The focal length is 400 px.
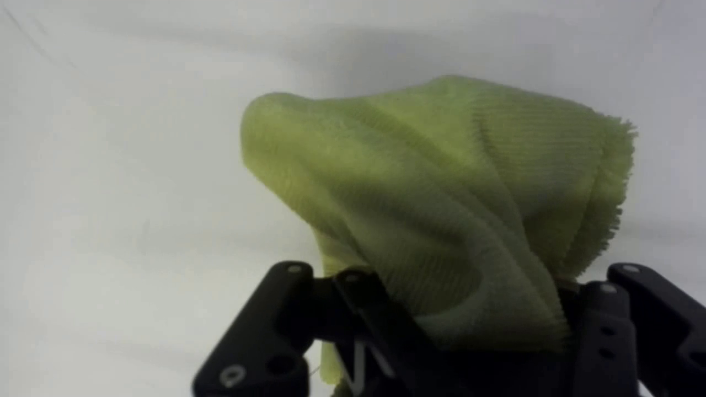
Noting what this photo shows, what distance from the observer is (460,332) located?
106mm

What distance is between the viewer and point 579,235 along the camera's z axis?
0.158 m

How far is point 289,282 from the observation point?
0.119 meters

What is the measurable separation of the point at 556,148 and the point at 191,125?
17.2 centimetres

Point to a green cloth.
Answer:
(431,165)

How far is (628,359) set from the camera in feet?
0.272

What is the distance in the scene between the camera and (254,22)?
0.655ft

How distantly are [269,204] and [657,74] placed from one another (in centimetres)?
19.8

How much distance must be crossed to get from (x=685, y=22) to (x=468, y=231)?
0.161 meters

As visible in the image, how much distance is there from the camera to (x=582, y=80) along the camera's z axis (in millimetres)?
192

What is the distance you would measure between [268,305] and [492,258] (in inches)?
2.48

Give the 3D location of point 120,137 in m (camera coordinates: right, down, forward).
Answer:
(-0.126, -0.034, 0.216)

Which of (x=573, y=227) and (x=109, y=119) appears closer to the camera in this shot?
(x=573, y=227)

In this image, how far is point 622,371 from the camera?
0.079 metres

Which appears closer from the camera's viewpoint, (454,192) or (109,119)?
(454,192)

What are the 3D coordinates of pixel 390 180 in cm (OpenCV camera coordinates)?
(1.1, -0.7, 12.6)

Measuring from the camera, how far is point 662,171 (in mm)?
198

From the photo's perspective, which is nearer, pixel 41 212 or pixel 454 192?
pixel 454 192
